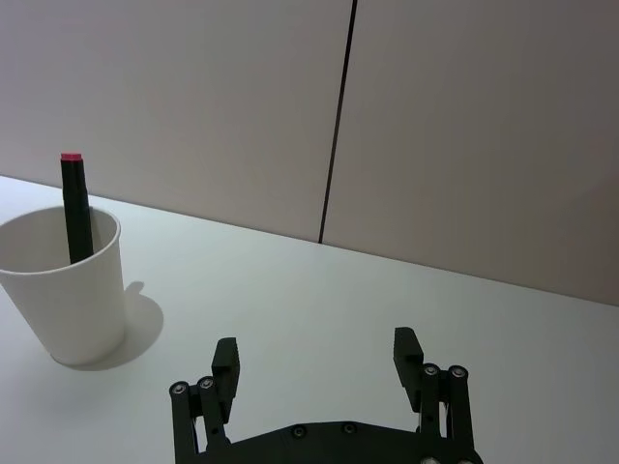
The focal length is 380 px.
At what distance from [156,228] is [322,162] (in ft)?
0.76

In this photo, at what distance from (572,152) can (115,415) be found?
0.46 m

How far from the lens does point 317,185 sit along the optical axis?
1.465ft

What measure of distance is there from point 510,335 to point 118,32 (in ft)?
1.72

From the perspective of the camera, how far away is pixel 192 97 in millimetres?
423

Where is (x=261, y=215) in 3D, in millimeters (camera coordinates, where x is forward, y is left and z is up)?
(489, 57, 22)

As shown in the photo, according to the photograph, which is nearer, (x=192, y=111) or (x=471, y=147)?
(x=471, y=147)

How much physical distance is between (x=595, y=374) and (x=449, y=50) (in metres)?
0.34

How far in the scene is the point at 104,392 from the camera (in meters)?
0.31

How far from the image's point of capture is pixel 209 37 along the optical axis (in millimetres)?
383

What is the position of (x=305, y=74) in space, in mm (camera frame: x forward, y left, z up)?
(380, 1, 158)

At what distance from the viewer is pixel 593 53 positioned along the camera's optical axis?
0.31 meters

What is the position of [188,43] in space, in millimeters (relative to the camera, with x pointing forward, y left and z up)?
(392, 123, 195)

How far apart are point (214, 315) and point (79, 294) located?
0.440ft

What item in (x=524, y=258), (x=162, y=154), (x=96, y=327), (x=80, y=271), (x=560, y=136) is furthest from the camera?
(x=162, y=154)

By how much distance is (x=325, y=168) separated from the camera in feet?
1.42

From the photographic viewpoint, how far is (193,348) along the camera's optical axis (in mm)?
347

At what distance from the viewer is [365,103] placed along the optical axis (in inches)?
15.01

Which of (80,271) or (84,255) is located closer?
(80,271)

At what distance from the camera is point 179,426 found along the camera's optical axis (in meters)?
0.13

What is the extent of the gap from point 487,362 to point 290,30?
37.2 cm

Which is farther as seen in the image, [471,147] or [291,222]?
[291,222]

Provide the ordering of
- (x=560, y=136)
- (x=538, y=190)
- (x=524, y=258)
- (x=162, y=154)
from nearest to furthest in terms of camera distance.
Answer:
(x=560, y=136) < (x=538, y=190) < (x=524, y=258) < (x=162, y=154)
